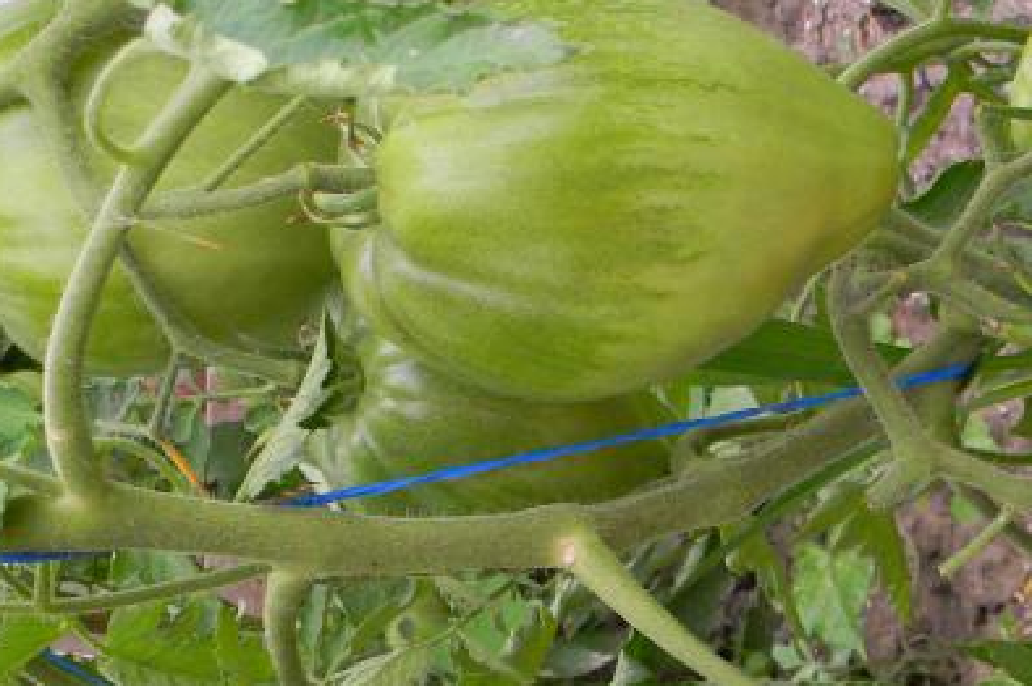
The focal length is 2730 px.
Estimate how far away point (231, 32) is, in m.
0.374
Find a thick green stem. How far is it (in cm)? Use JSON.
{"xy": [30, 524], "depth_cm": 46.6}
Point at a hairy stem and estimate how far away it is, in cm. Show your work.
Pixel: (103, 257)
Opposite edges: (56, 472), (187, 74)
Size in the image = √((187 - 56)² + (472 - 74)²) = 419 px
Actual size ≈ 6.6 cm
Distance from the camera = focal length × actual size / size in the image = 2730 × 6.6 / 419 = 43.0 cm
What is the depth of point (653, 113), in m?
0.447
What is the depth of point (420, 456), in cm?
57.4
